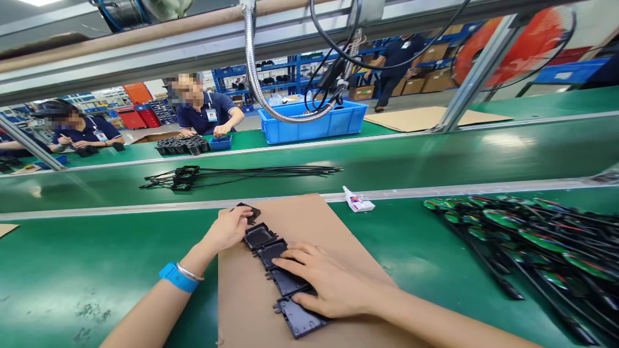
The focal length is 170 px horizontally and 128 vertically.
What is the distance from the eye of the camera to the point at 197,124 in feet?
3.627

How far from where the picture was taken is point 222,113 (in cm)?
107.5

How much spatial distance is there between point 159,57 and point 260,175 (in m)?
0.510

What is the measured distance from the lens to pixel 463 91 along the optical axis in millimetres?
869

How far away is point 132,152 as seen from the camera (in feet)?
3.444

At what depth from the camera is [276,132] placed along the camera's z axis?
33.50 inches

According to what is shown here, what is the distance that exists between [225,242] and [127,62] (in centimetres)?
45.1

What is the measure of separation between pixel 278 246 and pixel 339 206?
21.1 cm

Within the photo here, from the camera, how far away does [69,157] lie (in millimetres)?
710

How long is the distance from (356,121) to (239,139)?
647 mm

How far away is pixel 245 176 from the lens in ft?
2.038

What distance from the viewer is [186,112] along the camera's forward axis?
3.411 ft

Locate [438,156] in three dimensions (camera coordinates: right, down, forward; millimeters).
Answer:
(598, -117, 1159)

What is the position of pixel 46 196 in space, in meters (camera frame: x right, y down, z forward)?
(-1.983, 0.255, 0.715)

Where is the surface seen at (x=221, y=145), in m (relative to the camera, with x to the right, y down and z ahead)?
(-0.449, -0.204, 0.824)

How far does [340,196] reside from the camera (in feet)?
1.793
